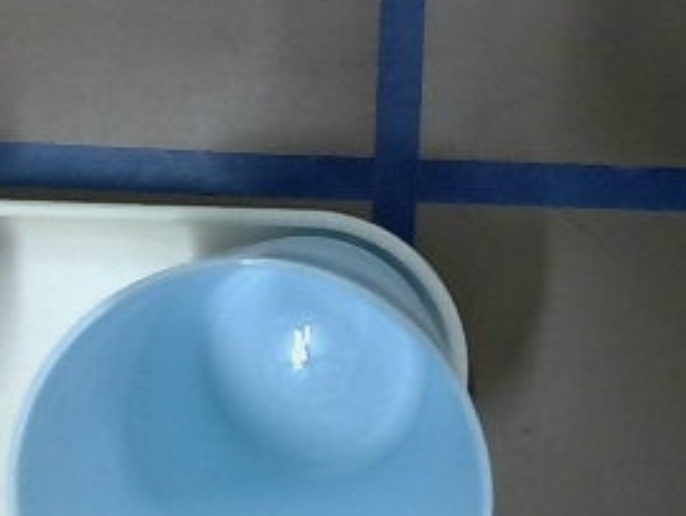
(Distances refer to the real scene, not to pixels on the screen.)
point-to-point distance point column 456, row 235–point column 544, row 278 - 0.020m.
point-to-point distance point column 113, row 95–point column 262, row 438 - 0.074m.
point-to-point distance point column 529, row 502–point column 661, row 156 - 0.075m.
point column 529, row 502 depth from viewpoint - 0.244m.
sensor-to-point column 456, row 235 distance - 0.232m.
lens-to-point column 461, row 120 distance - 0.227m.
